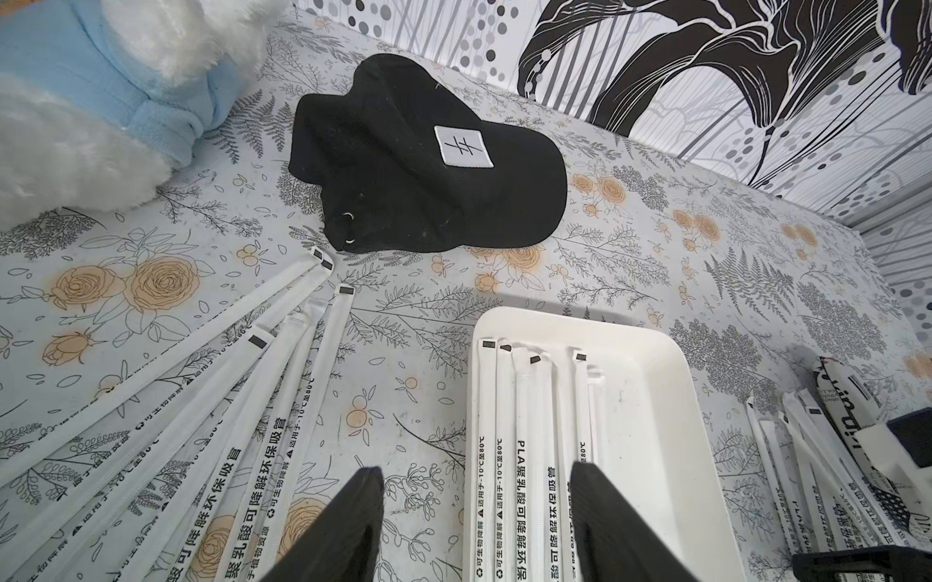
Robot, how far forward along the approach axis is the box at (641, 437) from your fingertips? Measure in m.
0.128
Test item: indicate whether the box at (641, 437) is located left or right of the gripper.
right
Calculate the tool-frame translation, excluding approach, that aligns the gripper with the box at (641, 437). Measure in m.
0.141 to the right / 0.133 down
